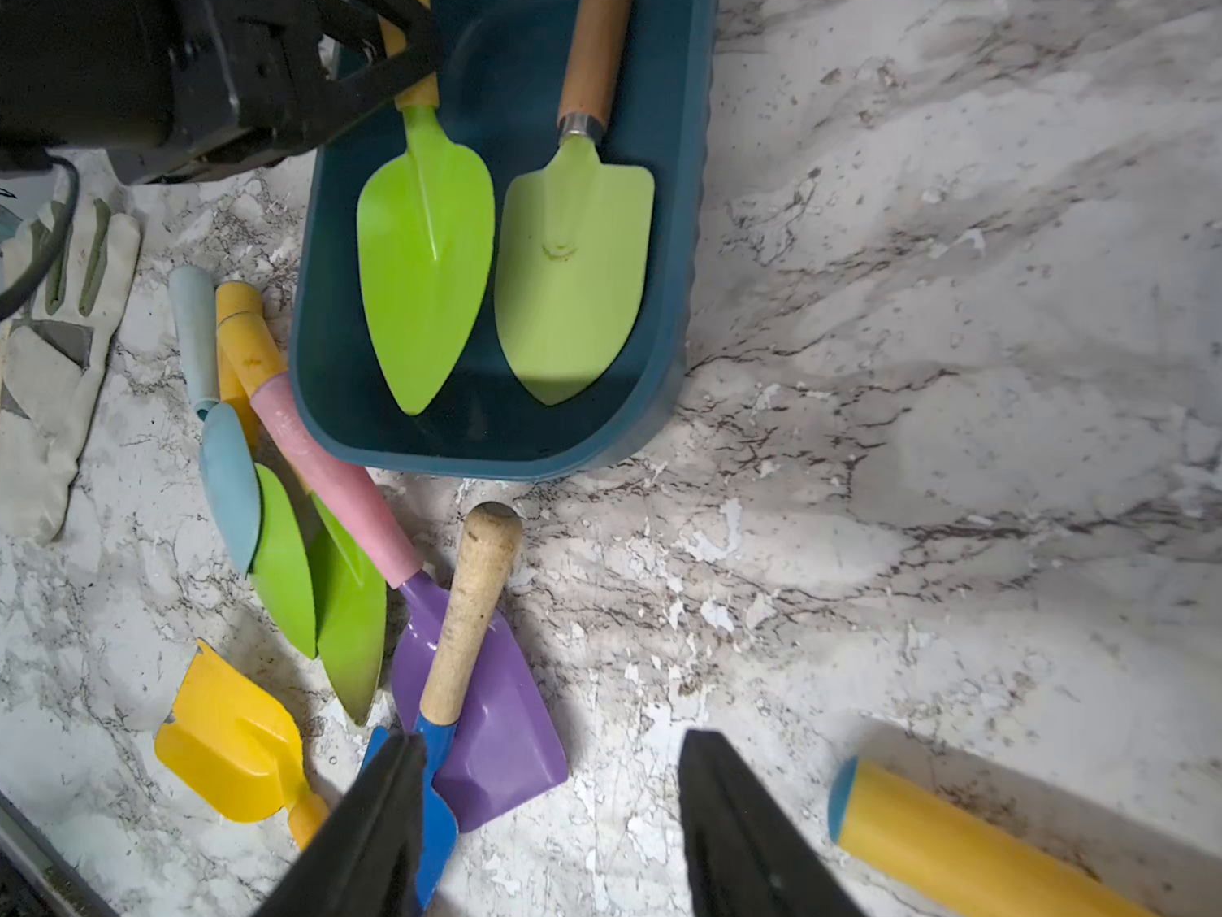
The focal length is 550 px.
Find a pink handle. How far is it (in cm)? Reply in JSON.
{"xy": [341, 484], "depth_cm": 23.0}
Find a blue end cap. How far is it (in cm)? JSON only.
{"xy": [851, 769], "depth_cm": 16.5}
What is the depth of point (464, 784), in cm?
23.3
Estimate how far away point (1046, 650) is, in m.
0.162
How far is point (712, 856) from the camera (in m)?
0.080
